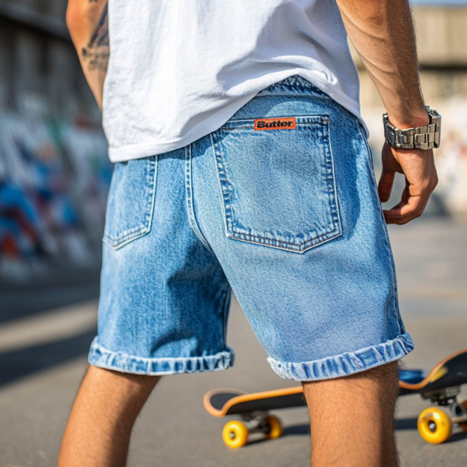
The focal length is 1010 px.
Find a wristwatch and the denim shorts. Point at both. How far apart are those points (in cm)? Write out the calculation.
Wristwatch: at (415, 133), depth ≈ 145.4 cm
Denim shorts: at (252, 246), depth ≈ 138.6 cm
Gap in the image plane ≈ 28.7 cm
Depth gap = 145.4 − 138.6 = 6.8 cm
Distance = √(gap in the image plane² + depth gap²) = √(28.7² + 6.8²) = 29.5 cm
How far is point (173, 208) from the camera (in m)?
1.46
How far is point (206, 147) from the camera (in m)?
1.42
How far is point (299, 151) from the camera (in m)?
1.39
